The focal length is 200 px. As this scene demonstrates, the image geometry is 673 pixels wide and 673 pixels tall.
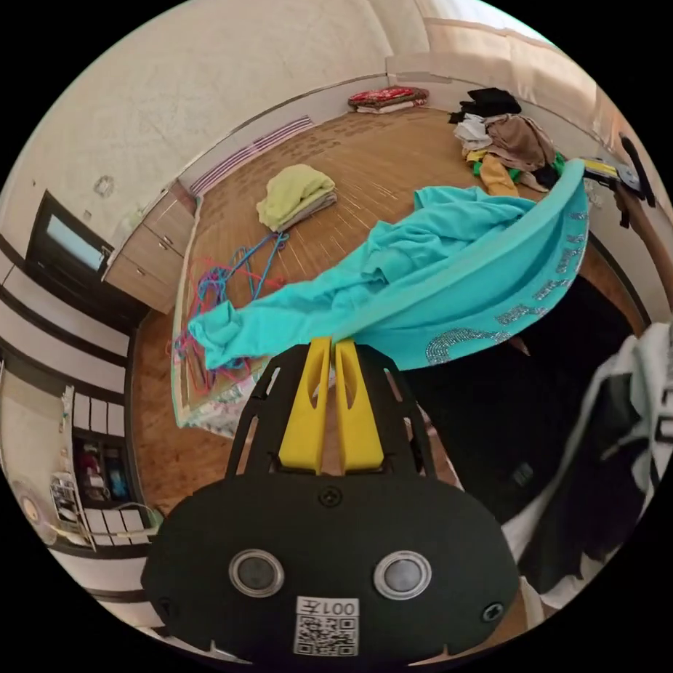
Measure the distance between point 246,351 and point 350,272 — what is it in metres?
0.280

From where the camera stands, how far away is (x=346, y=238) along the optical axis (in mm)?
499

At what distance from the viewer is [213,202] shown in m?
1.163

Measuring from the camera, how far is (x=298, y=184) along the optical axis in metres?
0.531

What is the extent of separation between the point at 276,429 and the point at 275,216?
0.651 metres

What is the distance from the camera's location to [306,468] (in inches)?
2.37

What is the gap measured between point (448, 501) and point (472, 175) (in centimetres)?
83.9

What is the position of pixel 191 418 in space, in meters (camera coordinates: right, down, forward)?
(-0.426, 0.239, 0.484)

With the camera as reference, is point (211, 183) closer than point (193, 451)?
No

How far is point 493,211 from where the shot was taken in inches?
12.28

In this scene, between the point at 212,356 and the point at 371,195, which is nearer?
the point at 212,356

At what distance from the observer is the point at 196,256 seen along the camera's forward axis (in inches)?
32.91

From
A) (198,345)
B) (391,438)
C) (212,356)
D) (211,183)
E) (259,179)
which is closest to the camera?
(391,438)

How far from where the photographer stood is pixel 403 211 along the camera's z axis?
47.4 centimetres

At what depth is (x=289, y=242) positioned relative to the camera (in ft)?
1.901

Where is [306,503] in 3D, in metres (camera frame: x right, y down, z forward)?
(-0.008, 0.045, 0.044)

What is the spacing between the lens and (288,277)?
51.7cm

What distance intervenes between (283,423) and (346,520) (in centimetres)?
4.2

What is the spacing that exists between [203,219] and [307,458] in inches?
62.44

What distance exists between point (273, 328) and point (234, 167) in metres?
1.850

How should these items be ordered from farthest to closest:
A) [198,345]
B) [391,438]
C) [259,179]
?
[259,179] → [198,345] → [391,438]

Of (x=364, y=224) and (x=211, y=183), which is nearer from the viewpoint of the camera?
(x=364, y=224)

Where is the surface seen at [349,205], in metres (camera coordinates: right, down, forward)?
(0.040, -0.405, 0.560)
